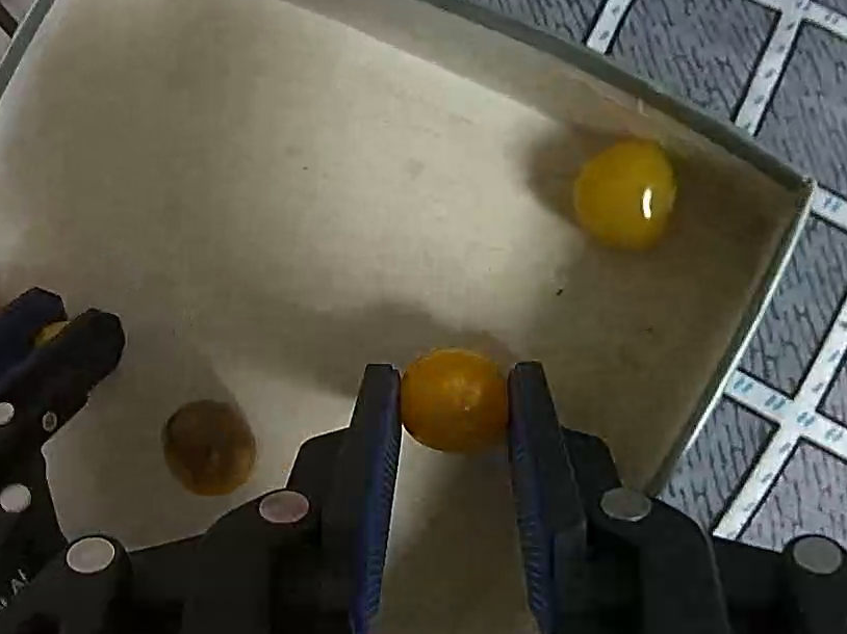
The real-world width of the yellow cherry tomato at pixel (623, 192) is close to 20 millimetres.
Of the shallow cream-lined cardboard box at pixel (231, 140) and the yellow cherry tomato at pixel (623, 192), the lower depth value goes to the yellow cherry tomato.
